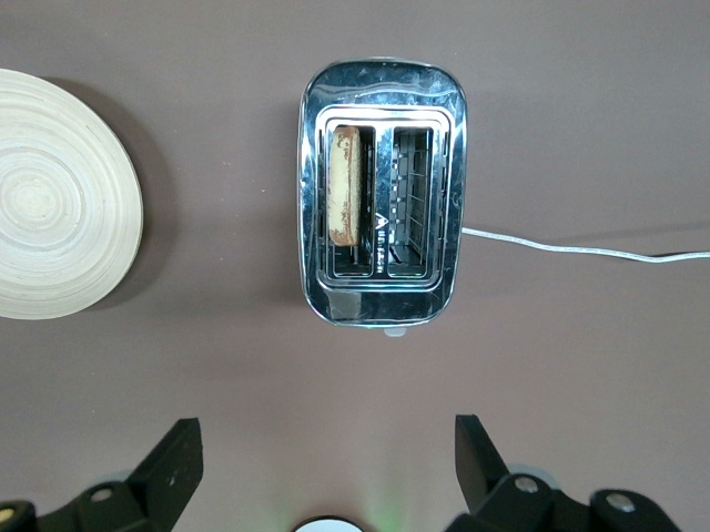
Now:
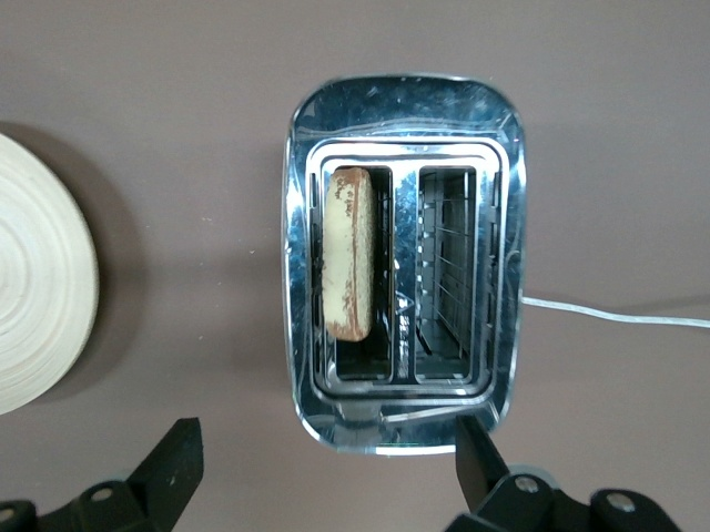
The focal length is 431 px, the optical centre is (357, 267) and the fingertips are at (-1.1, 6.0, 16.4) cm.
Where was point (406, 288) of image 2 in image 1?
[383, 211]
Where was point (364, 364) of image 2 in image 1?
[353, 267]
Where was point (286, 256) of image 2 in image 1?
[301, 187]
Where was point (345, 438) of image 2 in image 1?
[339, 316]
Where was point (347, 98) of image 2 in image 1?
[345, 76]
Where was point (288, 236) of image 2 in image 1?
[302, 173]
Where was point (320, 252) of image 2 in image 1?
[324, 184]
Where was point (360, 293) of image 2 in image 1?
[352, 212]
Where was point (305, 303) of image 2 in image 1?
[313, 220]
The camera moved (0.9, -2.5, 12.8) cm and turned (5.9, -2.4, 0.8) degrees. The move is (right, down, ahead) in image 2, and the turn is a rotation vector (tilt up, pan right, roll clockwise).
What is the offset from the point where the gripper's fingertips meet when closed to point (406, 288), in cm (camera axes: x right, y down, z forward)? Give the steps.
In image 1: (383, 211)
Lens distortion: small
Without the rotation = (383, 211) rotated by (-5.9, 2.4, -0.8) degrees = (400, 255)
Shift in y = 255 - 288 = -33 px
Pixels from centre = 255 - 267 = -12 px
Depth = (focal length * move down - pixels from centre * move ahead) / shift = (431 * (-2.5) - (-12) * 12.8) / (-33) = (-1077.5 - (-153.6)) / (-33) = -923.9 / (-33) = 28.0 cm
Right of the camera = (x - centre x) * depth / focal length = (406 - 357) * 28.0 / 431 = 3.2 cm
Down from the camera = (y - centre y) * depth / focal length = (288 - 267) * 28.0 / 431 = 1.4 cm
From the fingertips = (right, down, depth) - fingertips = (3.2, 1.4, 28.0) - (-1.1, 6.0, 16.4) = (4.3, -4.6, 11.6) cm
If I closed now, would that point be between the fingertips? no
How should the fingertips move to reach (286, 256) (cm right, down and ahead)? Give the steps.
In image 1: (301, 187)
Lens distortion: small
Without the rotation = (301, 187) rotated by (-5.9, 2.4, -0.8) degrees = (319, 233)
Shift in x = 319 - 286 = 33 px
Pixels from centre = 319 - 357 = -38 px
Depth = (focal length * move right - pixels from centre * move ahead) / shift = (431 * 0.9 - (-38) * 12.8) / 33 = (387.9 - (-486.4)) / 33 = 874.3 / 33 = 26.5 cm
Right of the camera = (x - centre x) * depth / focal length = (286 - 357) * 26.5 / 431 = -4.4 cm
Down from the camera = (y - centre y) * depth / focal length = (256 - 267) * 26.5 / 431 = -0.7 cm
From the fingertips = (right, down, depth) - fingertips = (-4.4, -0.7, 26.5) - (-1.1, 6.0, 16.4) = (-3.3, -6.7, 10.1) cm
If I closed now, would that point be between the fingertips? no
